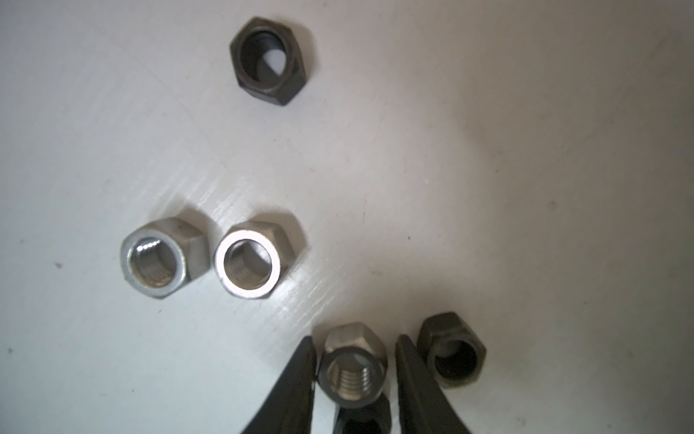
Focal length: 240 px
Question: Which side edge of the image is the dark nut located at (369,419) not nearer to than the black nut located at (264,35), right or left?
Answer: Left

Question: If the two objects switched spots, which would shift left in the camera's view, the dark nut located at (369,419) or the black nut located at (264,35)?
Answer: The dark nut

